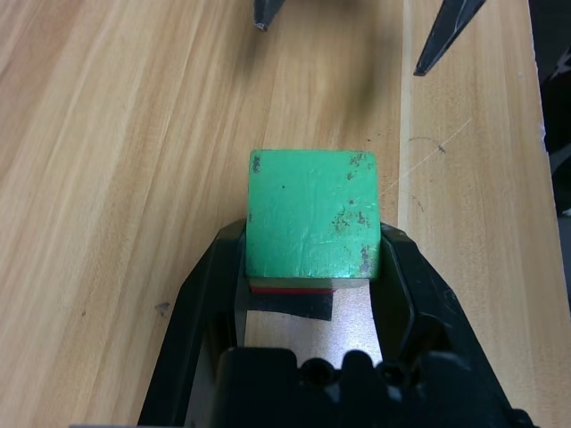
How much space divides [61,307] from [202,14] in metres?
0.202

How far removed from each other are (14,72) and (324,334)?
242mm

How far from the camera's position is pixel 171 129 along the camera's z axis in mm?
206

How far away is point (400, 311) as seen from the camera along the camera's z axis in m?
0.084

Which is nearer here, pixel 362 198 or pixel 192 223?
pixel 362 198

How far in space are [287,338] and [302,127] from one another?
0.119 metres

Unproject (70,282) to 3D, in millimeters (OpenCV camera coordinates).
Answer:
(-107, 33, 174)

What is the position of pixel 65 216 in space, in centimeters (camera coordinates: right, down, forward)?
(-11.7, 0.0, 18.6)

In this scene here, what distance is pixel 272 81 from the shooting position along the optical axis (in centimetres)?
22.1

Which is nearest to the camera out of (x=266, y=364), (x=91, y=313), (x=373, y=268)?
(x=266, y=364)

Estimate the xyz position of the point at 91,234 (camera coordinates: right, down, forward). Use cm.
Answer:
(-10.2, 0.9, 18.3)

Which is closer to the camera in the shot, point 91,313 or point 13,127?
point 91,313

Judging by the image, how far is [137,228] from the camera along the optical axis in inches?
7.28

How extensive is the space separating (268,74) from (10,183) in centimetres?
16.1

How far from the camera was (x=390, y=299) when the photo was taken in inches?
3.64

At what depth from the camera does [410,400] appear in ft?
0.185

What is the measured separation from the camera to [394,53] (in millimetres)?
233

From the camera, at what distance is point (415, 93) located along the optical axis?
222 millimetres

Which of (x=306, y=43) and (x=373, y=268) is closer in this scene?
(x=373, y=268)

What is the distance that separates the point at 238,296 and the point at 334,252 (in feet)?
0.097

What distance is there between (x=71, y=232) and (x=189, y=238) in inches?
2.43

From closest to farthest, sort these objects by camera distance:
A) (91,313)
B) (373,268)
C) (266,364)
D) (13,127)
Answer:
(266,364) → (373,268) → (91,313) → (13,127)

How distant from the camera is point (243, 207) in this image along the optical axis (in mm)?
191
